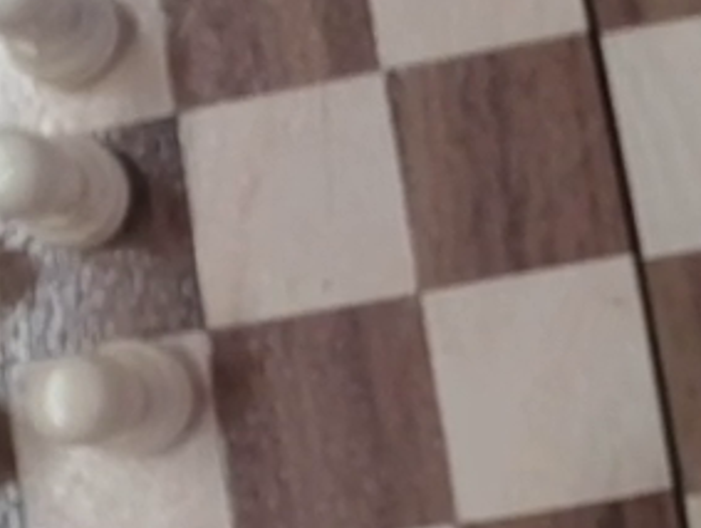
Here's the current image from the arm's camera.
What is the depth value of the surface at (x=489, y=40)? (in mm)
The depth is 169 millimetres.
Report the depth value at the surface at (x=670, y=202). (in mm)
That's 164 millimetres.
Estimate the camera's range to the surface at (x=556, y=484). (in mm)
Somewhere near 163 millimetres.
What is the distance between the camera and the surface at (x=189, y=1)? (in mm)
That's 176 millimetres.
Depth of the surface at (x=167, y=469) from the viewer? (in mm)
The depth is 170 millimetres.
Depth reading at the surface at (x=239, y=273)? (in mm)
That's 171 millimetres.
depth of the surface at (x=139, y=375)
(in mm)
Looks like 160 millimetres.
